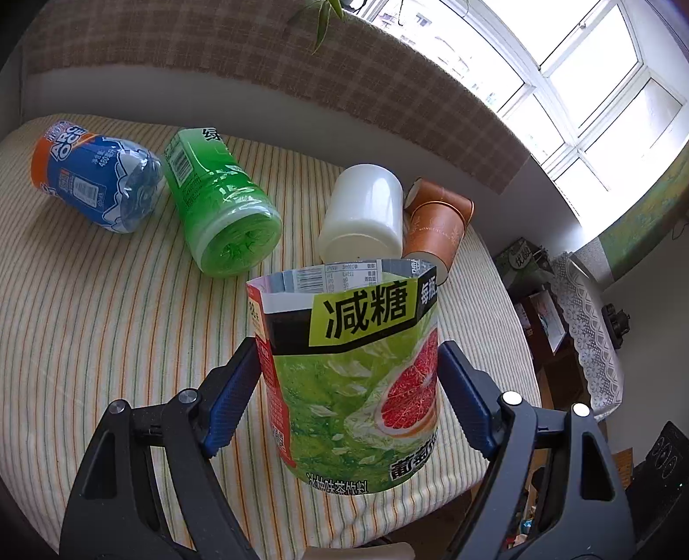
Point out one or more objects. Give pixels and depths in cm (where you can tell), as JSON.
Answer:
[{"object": "grapefruit green tea bottle", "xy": [355, 376], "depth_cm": 7.7}, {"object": "green cut bottle", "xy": [220, 206], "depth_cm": 14.2}, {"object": "blue-labelled cut bottle", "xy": [93, 180]}]

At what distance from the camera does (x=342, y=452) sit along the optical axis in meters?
0.081

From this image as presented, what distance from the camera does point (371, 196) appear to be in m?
0.217

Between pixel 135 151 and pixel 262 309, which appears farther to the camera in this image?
pixel 135 151

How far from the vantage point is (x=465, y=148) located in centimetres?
39.4

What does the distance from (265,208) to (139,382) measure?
0.137 meters

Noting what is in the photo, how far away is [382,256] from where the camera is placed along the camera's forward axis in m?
0.212

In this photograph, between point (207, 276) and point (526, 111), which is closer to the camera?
point (207, 276)

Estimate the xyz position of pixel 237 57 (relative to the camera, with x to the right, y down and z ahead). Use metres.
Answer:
(-0.128, -0.261, 0.216)

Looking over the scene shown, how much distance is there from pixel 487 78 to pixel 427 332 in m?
1.481

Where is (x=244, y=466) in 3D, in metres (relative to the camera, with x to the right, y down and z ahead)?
(-0.061, 0.114, 0.127)

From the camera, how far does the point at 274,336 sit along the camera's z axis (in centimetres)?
7.7

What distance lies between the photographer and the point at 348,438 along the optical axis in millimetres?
80

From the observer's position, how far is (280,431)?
3.60 inches

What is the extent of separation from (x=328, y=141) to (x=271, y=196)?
0.162 metres

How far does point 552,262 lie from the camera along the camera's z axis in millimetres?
896

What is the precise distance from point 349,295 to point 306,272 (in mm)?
53

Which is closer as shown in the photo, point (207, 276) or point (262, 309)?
point (262, 309)
